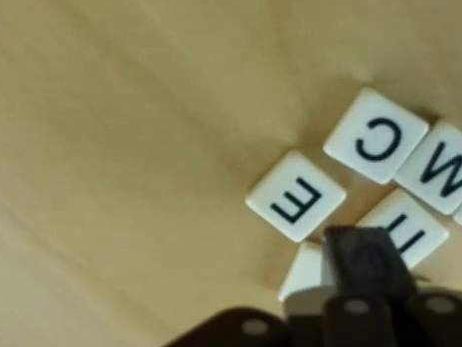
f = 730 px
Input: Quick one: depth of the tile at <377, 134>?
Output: Close to 172 mm.
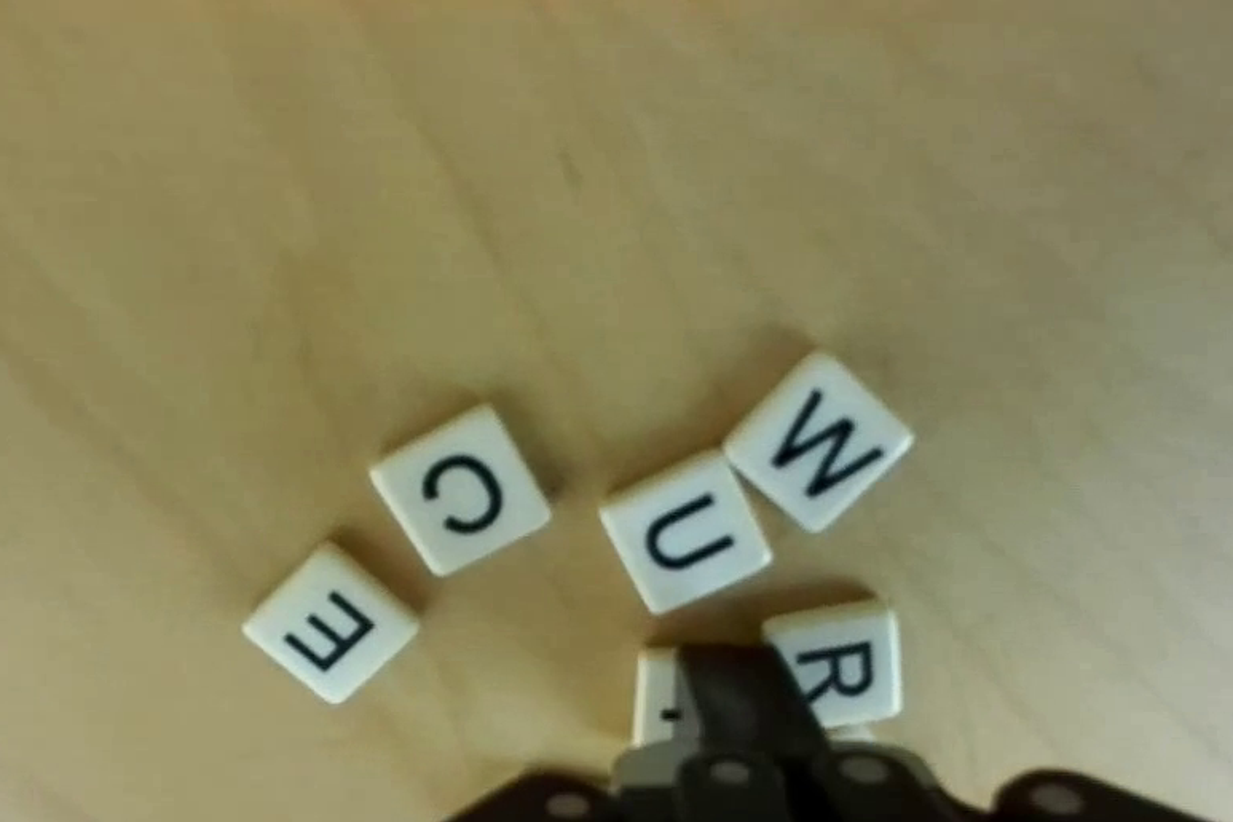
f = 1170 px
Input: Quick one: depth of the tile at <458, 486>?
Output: Close to 156 mm.
